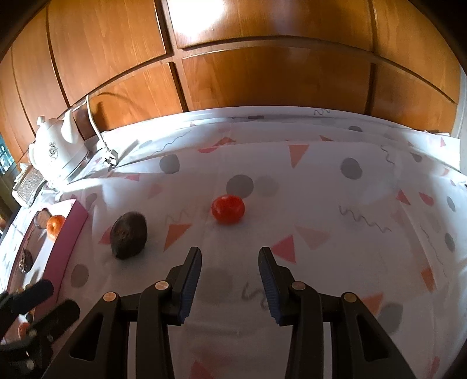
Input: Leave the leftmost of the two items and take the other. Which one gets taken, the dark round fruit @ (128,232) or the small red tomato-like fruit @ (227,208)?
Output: The small red tomato-like fruit.
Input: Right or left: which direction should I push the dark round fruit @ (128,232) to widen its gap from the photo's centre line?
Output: Left.
